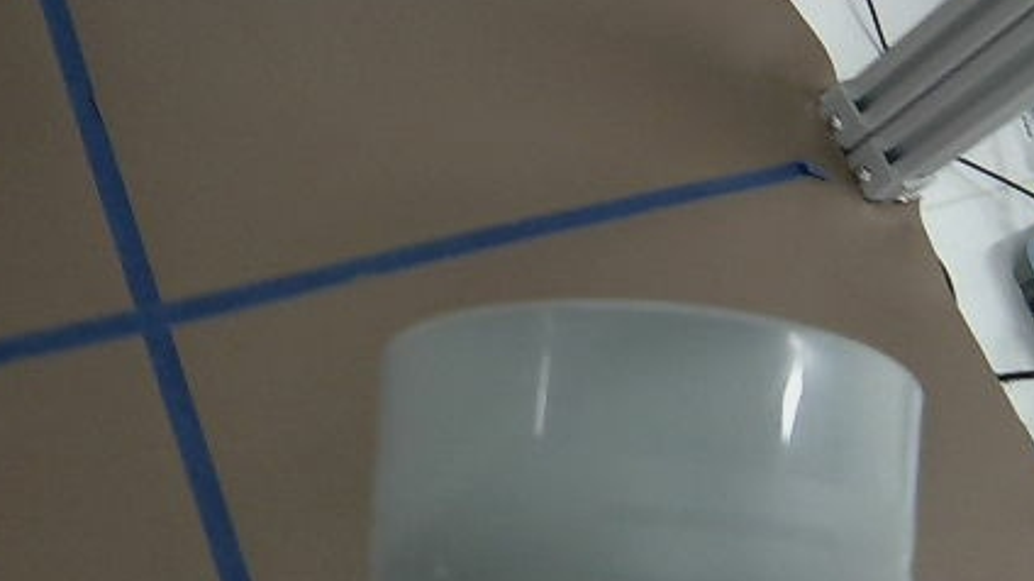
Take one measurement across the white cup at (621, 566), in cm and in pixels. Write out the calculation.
Physical size ≈ 6.3 cm
Endpoints: (371, 559), (907, 576)
Size in pixels = √((907 − 371)² + (576 − 559)²) = 536 px
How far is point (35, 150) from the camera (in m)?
0.424
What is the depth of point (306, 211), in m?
0.460
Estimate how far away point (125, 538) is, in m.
0.375
